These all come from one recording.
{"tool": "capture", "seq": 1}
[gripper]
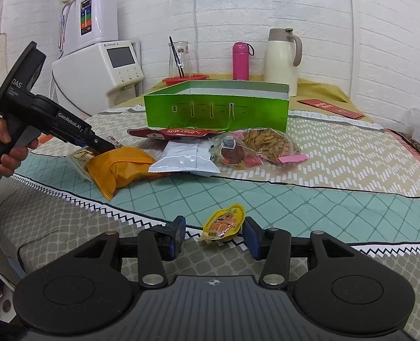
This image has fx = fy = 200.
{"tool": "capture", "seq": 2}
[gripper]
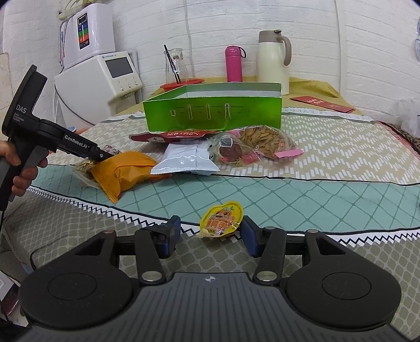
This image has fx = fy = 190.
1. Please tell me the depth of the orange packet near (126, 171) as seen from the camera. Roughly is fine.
approx. 221 millimetres
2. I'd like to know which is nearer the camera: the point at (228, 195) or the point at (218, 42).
the point at (228, 195)
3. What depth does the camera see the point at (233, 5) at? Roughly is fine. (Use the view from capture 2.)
approx. 607 millimetres
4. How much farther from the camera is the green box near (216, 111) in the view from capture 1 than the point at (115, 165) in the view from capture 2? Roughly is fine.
126 millimetres
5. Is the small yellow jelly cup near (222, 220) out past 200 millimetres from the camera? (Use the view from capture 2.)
nope
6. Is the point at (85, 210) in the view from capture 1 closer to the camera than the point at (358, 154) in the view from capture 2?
yep
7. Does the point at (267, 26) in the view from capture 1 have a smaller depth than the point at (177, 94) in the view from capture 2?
nope
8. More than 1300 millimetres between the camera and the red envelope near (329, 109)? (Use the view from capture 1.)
nope
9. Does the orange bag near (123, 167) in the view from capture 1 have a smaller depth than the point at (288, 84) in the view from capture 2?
yep
